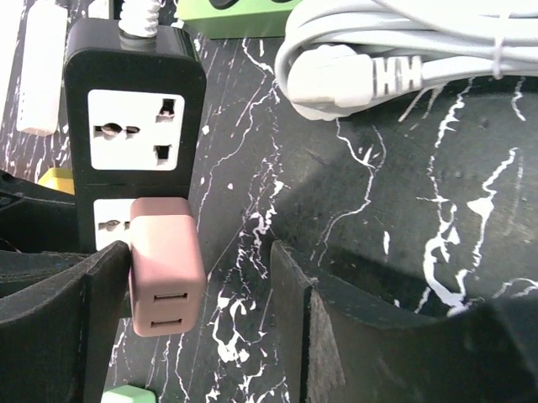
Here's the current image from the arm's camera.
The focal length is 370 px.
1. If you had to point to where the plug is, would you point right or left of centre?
left
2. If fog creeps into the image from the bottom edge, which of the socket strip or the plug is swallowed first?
the plug
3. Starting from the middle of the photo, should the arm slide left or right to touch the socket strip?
left
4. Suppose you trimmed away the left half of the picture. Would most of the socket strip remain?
no
